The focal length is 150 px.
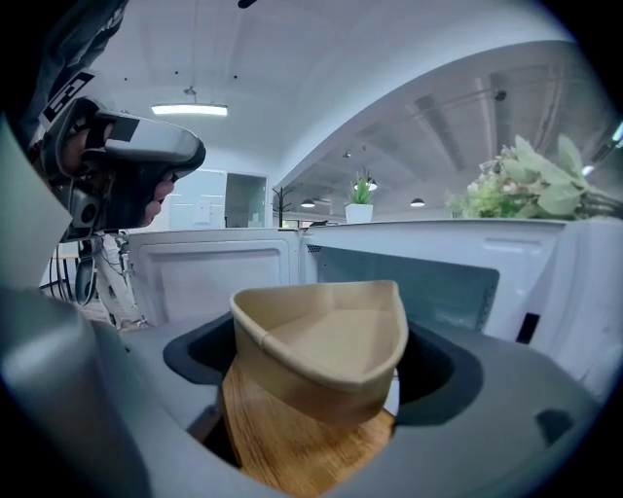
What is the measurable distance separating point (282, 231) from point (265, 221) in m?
3.147

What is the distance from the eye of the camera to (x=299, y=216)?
5.921 m

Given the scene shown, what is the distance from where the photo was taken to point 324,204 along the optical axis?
6185 mm

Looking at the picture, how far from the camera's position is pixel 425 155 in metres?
3.161

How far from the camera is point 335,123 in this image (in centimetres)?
135.7

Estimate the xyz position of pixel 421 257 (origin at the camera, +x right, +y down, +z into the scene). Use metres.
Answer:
(0.098, 0.010, 0.115)

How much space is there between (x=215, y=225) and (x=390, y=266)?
3305 mm

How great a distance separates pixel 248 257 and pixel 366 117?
1.610 m

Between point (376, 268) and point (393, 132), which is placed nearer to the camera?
point (376, 268)

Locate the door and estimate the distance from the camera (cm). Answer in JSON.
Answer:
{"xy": [210, 283], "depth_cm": 25.9}

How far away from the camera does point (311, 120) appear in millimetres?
1840

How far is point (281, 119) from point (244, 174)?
1.461 metres

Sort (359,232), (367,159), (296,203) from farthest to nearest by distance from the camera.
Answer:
(296,203)
(367,159)
(359,232)

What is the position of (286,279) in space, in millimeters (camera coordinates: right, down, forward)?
(-56, 72, 308)

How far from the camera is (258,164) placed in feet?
9.932

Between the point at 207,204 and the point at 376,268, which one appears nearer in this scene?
the point at 376,268

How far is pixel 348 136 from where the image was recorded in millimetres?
1424

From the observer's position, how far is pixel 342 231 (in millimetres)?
204

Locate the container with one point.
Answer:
[326, 341]
